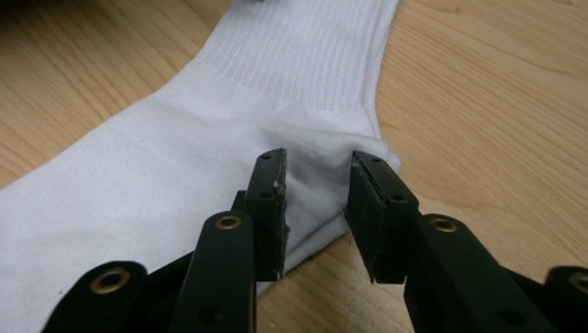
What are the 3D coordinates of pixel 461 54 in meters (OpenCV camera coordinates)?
(0.087, -0.058, 0.156)

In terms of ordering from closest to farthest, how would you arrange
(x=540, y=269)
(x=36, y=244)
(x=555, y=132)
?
(x=36, y=244) < (x=540, y=269) < (x=555, y=132)

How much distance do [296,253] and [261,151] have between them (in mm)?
36

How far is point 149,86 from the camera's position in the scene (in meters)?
0.131

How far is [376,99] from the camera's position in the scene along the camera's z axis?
136 millimetres

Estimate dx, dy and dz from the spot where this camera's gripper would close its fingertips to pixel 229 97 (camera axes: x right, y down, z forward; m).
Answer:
(-0.034, -0.033, 0.004)

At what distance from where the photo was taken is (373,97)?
0.440ft

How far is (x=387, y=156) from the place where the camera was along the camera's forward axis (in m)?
0.102

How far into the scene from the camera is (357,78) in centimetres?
12.8

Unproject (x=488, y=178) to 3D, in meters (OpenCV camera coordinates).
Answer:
(0.081, 0.005, 0.124)

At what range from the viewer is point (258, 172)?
0.082m

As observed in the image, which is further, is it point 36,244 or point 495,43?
point 495,43

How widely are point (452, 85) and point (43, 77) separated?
18.5 cm

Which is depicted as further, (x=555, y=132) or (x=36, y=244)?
(x=555, y=132)

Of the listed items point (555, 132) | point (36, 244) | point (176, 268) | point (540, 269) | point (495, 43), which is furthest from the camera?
point (495, 43)

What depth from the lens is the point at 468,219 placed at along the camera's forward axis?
115mm

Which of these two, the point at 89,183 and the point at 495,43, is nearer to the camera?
the point at 89,183

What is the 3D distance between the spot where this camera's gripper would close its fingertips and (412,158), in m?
0.044

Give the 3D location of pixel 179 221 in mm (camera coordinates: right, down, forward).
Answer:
(-35, 17, 92)

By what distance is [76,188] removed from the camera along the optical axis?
93 millimetres

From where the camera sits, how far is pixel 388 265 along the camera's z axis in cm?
7.3

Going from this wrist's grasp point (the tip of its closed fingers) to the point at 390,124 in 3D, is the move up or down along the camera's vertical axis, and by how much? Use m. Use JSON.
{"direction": "up", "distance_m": 0.025}

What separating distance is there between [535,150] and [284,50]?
0.120 meters

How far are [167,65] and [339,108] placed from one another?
0.266 feet

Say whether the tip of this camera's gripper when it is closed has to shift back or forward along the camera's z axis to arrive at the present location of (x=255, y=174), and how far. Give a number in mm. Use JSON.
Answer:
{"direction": "back", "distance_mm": 31}

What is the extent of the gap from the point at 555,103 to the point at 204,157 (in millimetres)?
166

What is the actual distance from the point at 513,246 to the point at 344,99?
3.33 inches
